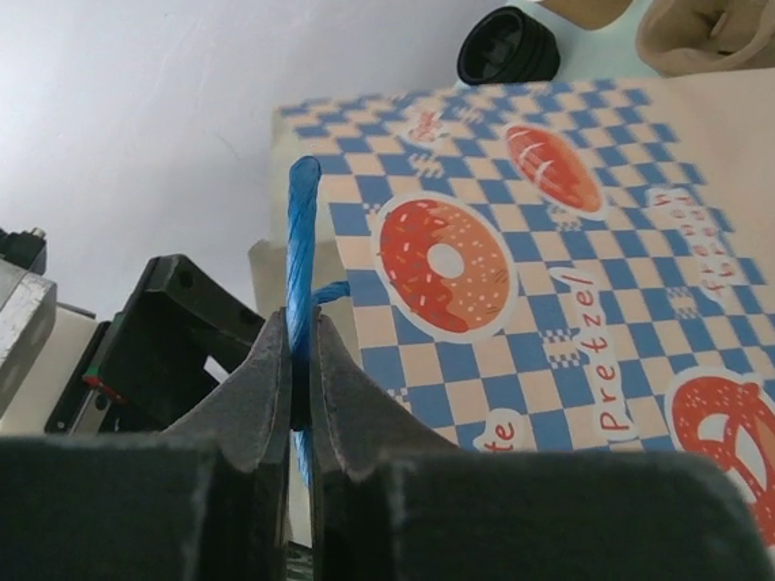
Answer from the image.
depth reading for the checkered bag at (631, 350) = 0.188 metres
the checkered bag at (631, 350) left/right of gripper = right
